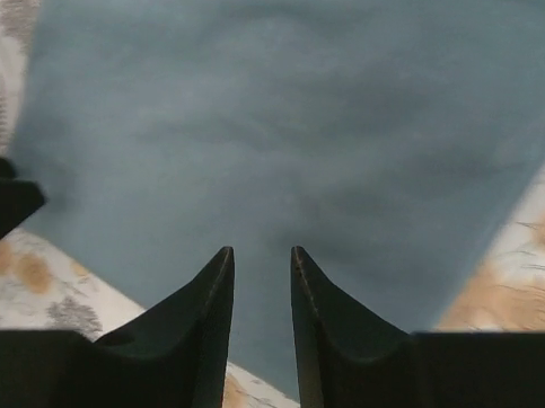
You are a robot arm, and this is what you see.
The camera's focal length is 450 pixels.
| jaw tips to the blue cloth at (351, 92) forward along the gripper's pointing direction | 8.1 cm |
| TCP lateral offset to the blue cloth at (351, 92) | Right by 3.9 cm |
